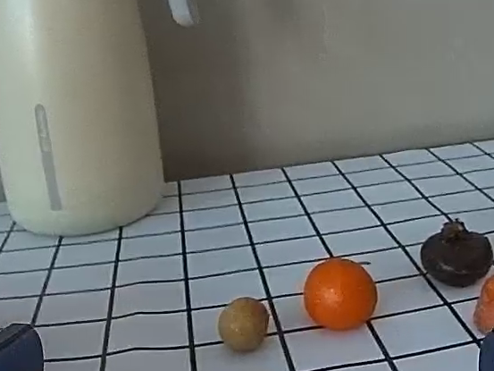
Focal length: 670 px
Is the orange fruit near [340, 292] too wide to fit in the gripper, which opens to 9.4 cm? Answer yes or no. no
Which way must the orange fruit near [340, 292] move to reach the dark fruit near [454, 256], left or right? right
